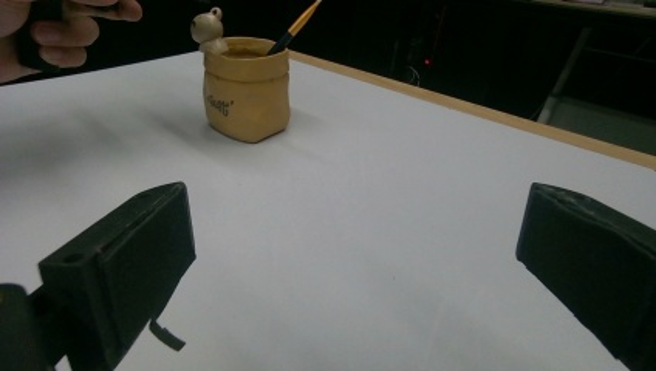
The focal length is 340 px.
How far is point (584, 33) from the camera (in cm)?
123.5
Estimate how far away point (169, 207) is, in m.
0.076
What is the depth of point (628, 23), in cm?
81.1
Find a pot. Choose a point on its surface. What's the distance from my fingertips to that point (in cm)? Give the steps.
Where the fingertips would meet: pixel (353, 205), depth ≈ 11.2 cm
Pot: pixel (248, 98), depth ≈ 28.6 cm
Forward = object depth - fingertip depth = 28.6 - 11.2 = 17.4 cm
Right of the fingertips ≈ -7.6 cm
Down from the fingertips ≈ -8.1 cm
Total distance = sqrt(forward^2 + right^2 + down^2) = sqrt(17.4^2 + (-7.6)^2 + (-8.1)^2) = 20.6 cm
